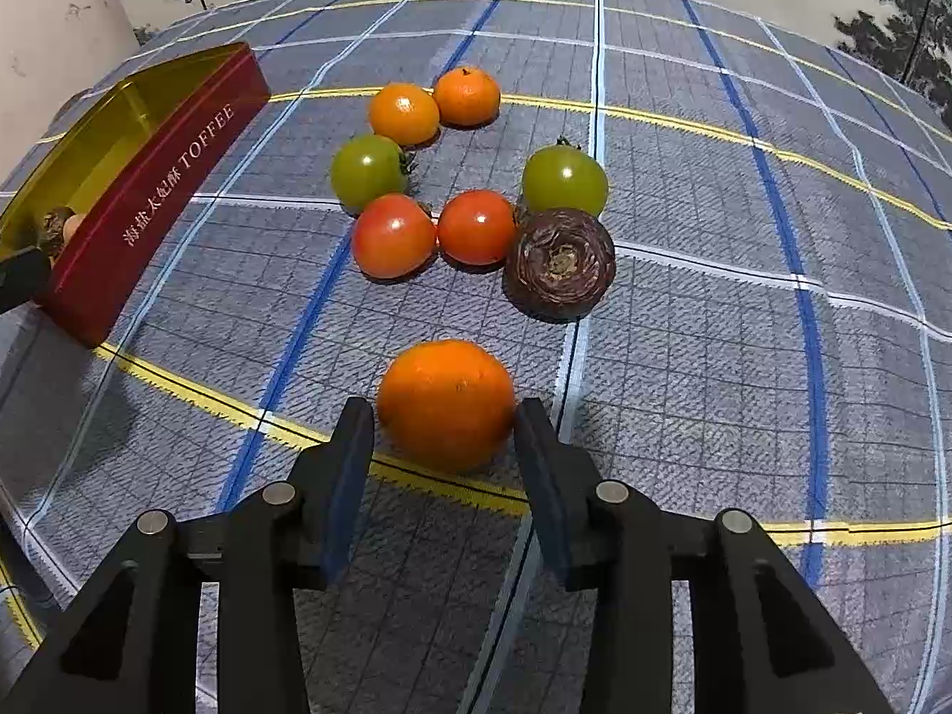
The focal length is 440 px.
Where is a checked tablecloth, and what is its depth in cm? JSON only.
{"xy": [693, 384], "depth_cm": 13.6}
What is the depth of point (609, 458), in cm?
12.7
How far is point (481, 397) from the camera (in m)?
0.115
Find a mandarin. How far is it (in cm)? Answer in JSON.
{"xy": [446, 405], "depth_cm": 11.3}
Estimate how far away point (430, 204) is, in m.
0.201
